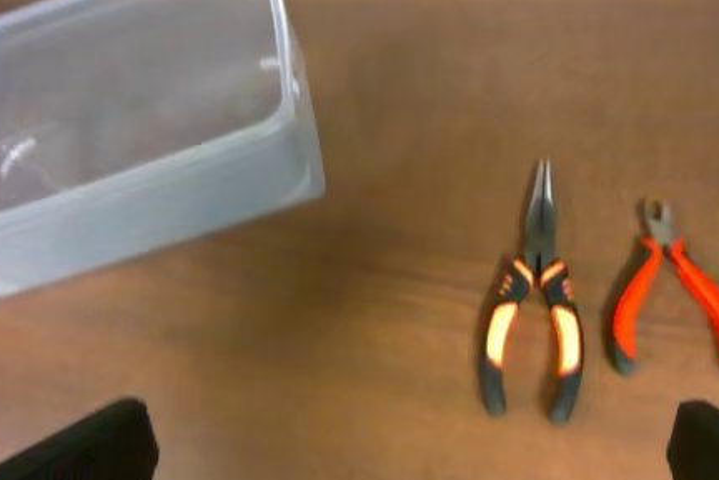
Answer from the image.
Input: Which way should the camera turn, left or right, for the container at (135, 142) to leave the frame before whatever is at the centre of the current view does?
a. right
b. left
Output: a. right
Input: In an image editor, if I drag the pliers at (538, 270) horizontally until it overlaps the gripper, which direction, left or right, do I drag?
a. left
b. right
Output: a. left
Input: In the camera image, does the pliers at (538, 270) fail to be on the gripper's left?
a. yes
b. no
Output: a. yes
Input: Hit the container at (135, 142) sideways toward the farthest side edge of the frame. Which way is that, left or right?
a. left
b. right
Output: b. right
